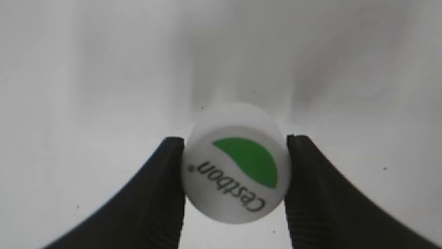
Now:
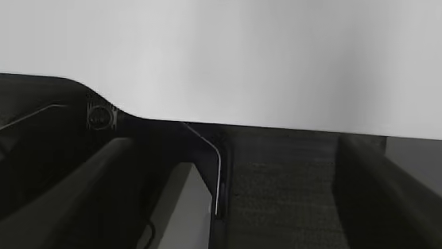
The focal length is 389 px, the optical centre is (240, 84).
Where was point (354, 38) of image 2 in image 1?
out of view
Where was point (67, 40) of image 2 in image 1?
out of view
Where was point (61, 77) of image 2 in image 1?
out of view
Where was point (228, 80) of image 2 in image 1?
out of view
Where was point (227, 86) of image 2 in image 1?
out of view
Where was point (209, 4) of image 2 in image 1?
out of view
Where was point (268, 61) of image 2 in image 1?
out of view
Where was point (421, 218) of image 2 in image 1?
on the gripper
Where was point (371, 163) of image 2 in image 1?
on the gripper
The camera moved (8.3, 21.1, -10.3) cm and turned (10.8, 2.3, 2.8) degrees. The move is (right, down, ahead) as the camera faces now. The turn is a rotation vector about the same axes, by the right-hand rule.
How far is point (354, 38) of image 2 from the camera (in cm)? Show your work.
In image 1: out of view, so can't triangulate
Depth by eye ≈ 25.2 cm
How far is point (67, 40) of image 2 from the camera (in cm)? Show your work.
In image 1: out of view, so can't triangulate
Depth by eye ≈ 25.5 cm
